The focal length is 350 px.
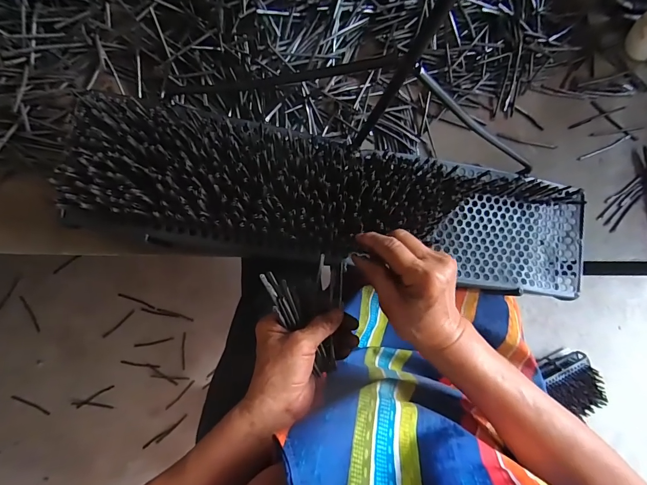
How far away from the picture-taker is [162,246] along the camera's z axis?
421 mm

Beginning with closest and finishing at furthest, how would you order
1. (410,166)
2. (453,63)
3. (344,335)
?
(344,335) < (410,166) < (453,63)

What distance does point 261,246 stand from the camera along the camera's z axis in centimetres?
39.1

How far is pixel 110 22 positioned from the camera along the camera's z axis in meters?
0.443

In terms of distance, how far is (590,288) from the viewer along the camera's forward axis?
115.0 cm

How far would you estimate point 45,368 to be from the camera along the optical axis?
88.1 centimetres

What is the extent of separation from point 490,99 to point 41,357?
1.159 meters

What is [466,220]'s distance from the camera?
0.428 meters

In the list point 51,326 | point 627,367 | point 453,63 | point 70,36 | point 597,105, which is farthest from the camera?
point 627,367

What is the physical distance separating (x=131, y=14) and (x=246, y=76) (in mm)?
165

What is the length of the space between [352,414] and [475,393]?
112 mm

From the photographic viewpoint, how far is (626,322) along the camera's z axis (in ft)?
3.842

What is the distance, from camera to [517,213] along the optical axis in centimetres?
44.7

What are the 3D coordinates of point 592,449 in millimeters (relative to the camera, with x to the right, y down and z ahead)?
(219, 169, 281)

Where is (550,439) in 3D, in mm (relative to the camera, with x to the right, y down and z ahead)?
(182, 158, 278)

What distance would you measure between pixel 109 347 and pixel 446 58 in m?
1.011

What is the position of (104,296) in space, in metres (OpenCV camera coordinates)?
(-0.583, 0.144, 0.921)

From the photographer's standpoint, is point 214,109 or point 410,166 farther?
point 214,109

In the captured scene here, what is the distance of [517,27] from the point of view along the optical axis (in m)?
0.531

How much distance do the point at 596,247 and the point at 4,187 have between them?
0.823 meters

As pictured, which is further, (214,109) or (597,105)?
(597,105)

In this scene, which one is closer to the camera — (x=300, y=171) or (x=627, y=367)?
(x=300, y=171)

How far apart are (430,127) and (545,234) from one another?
0.216m
